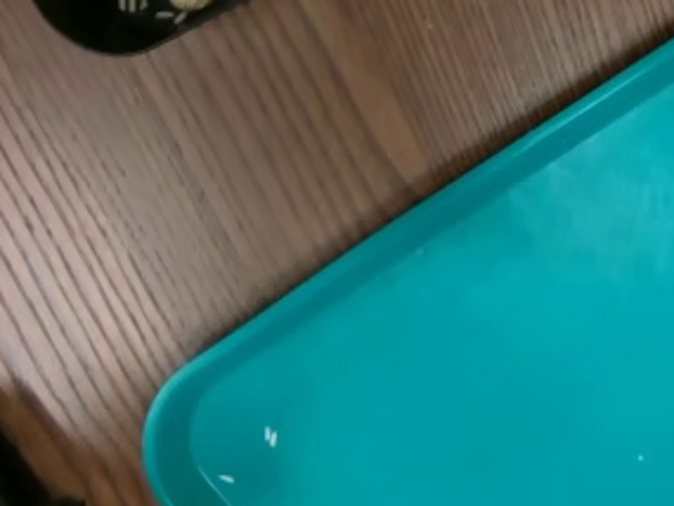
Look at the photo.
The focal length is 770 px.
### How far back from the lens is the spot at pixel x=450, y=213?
The depth is 29.2cm.

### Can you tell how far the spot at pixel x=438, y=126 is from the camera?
I'd estimate 28.9cm.

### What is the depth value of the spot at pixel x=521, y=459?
Looks like 31.7cm.

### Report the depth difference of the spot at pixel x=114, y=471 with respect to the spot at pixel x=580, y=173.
That's about 5.5cm.

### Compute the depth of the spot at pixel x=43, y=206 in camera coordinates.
31.3cm, roughly.

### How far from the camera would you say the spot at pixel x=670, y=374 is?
Estimated at 30.1cm.

